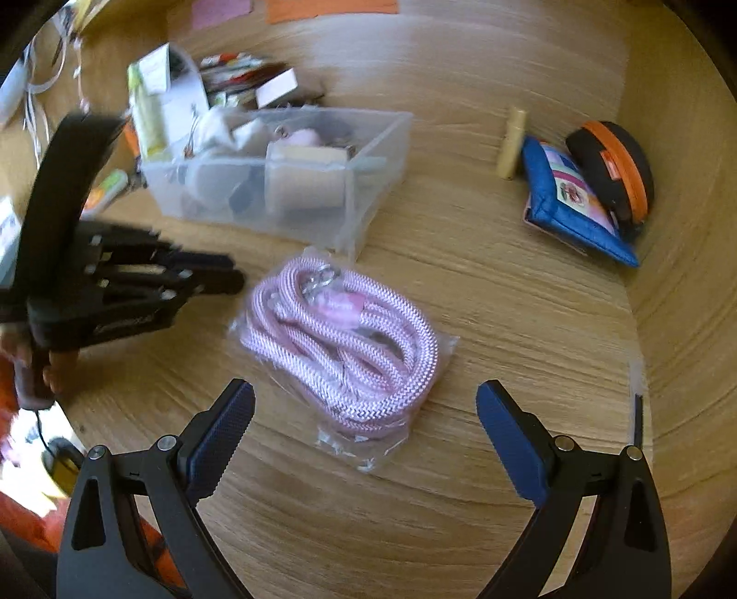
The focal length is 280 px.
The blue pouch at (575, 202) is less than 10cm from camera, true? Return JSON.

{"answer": false}

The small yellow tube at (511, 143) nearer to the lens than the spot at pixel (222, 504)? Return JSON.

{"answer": false}

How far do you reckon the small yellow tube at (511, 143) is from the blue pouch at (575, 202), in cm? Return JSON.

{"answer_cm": 13.8}

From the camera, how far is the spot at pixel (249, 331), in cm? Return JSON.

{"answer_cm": 14.5}

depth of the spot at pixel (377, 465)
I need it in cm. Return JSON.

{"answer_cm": 12.4}

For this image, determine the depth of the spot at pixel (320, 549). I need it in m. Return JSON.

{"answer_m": 0.095}

